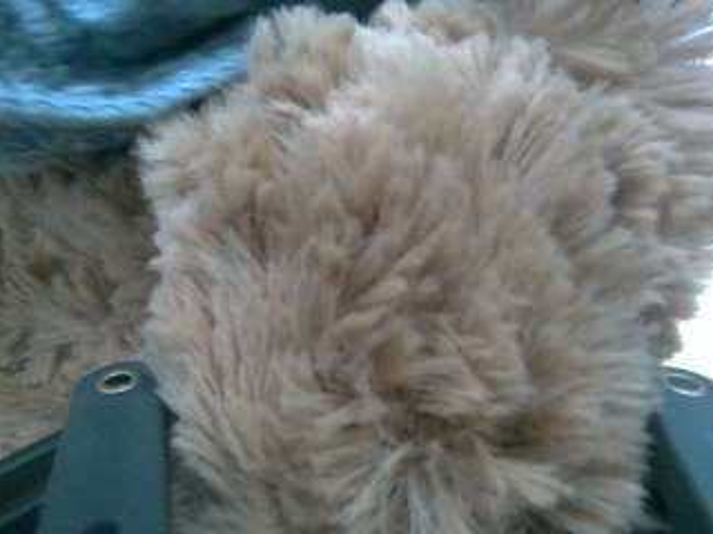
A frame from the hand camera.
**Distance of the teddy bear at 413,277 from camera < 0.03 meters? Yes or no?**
no

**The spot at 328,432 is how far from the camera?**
around 0.064 meters

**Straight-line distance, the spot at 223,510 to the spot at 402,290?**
around 0.040 meters

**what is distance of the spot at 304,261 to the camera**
around 0.068 meters

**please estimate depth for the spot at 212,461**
around 0.067 meters

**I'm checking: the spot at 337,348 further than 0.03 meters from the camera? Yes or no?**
yes

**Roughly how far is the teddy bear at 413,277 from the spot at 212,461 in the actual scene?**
around 0.038 meters

